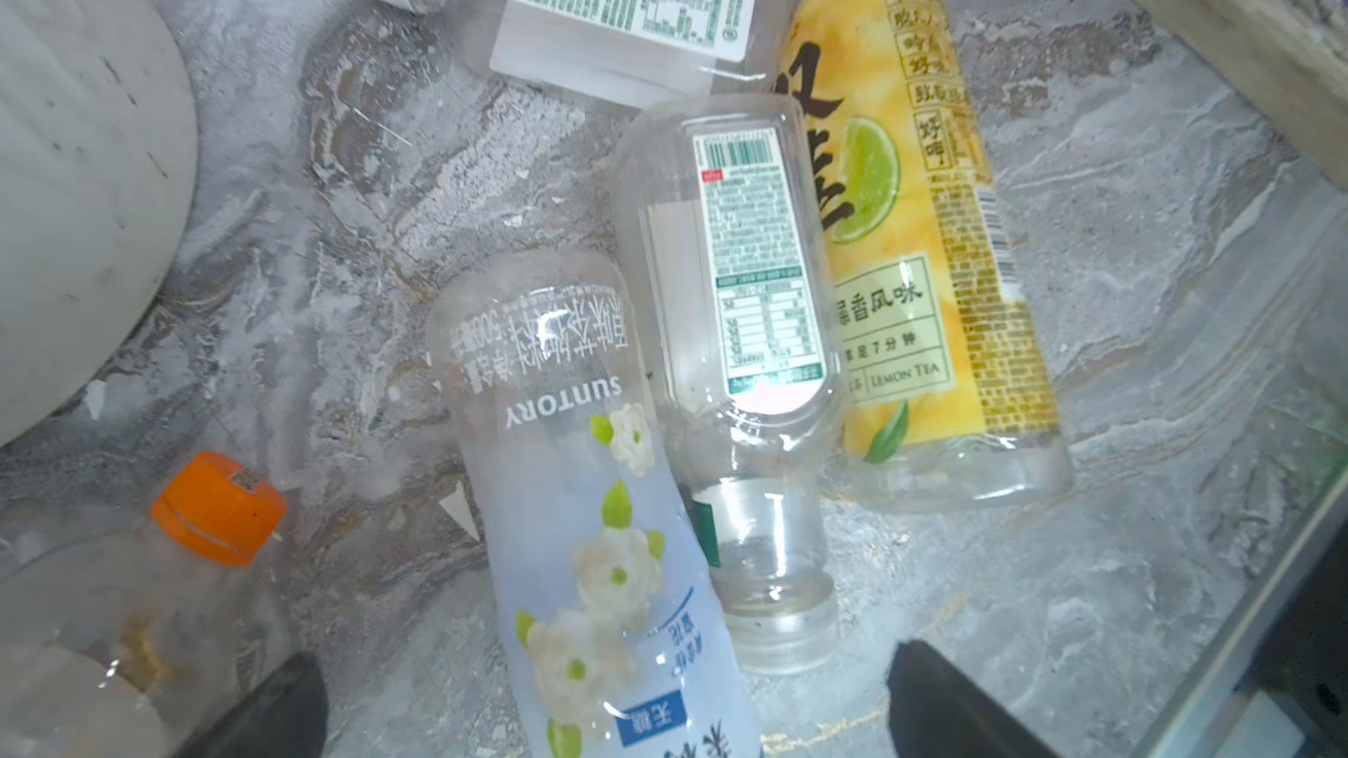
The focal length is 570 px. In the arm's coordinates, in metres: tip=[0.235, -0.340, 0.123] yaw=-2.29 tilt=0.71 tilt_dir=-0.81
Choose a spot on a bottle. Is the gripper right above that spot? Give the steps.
Bottle: at (722, 253)
Spot straight below the gripper: (585, 625)
Gap right in the picture ≈ 0.039 m
Gap up in the picture ≈ 0.091 m
Picture right, in the arm's axes = (cos(yaw), sin(yaw)) = (cos(-2.29), sin(-2.29)) = (-0.659, -0.752)
Picture up, in the arm's axes = (-sin(yaw), cos(yaw)) = (0.752, -0.659)
Move = gap right × picture right + gap up × picture up = 0.039 × (-0.659, -0.752) + 0.091 × (0.752, -0.659) = (0.043, -0.089) m
New position = tip + move = (0.235, -0.340) + (0.043, -0.089) = (0.278, -0.429) m
Distance to move = √(0.043² + (-0.089)²) = 0.099 m
Lined up (within 0.02 m)? 0.099 ≥ 0.02, so no
